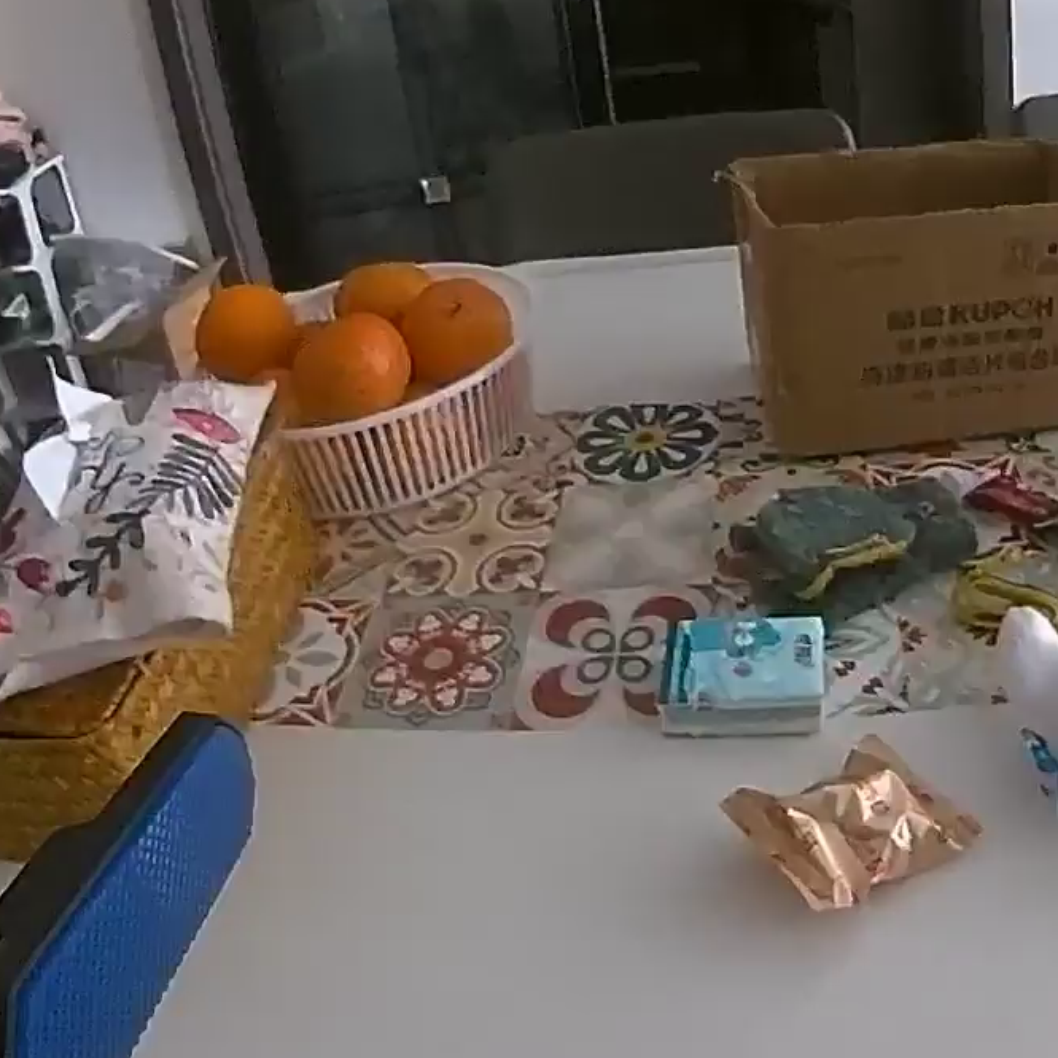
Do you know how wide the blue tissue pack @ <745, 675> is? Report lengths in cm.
Maybe 7.3 cm.
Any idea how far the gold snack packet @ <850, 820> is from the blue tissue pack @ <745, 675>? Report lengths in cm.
Around 9.2 cm, point to point.
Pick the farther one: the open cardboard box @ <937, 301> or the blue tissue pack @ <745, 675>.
I'd go with the open cardboard box.
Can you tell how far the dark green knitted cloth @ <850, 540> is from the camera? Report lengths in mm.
I'd estimate 478 mm.
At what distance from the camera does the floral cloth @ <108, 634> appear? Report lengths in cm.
The depth is 33.1 cm.
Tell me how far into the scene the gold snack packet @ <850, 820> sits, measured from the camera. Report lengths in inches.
About 13.4 in.
